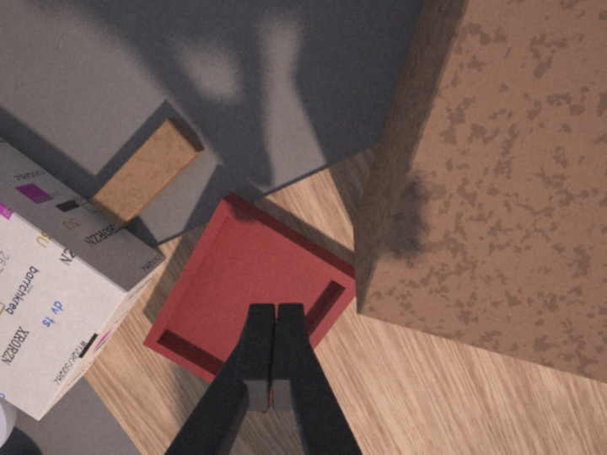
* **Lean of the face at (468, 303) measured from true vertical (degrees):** 90
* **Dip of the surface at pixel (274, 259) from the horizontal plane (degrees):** 0
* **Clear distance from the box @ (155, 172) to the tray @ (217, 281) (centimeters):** 2.4
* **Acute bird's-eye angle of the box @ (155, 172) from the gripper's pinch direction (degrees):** 41
